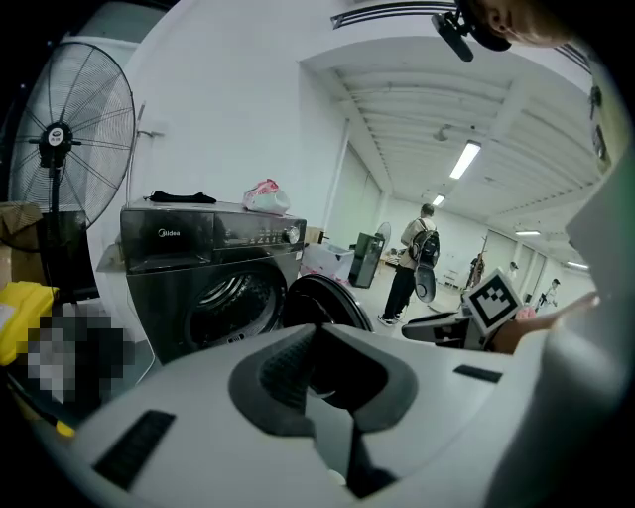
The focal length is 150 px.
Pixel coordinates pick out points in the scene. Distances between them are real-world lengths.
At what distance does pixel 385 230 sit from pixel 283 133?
293.1 centimetres

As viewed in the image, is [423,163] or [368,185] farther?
[368,185]

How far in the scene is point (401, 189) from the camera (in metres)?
4.48

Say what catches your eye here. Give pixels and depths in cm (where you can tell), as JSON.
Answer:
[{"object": "pedestal fan", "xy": [64, 149]}, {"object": "machine", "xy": [214, 268], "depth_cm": 34.6}]

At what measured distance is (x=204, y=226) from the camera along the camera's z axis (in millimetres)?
299

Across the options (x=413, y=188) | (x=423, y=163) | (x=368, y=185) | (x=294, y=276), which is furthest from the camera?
(x=413, y=188)

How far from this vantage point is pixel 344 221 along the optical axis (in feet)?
9.51

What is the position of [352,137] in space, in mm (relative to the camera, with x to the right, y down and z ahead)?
(586, -2029, 2186)

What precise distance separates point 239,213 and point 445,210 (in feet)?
18.71

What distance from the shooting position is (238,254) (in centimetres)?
39.3

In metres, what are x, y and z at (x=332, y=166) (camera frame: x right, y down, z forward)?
(0.194, -1.223, 1.904)

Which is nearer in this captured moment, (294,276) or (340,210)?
(294,276)

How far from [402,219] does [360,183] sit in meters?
2.52

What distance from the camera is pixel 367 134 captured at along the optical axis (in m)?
2.25

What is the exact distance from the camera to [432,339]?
187 millimetres

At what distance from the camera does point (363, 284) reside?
2.78 meters

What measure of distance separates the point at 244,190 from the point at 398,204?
5.14m

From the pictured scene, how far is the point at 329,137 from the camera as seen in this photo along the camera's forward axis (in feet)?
5.41
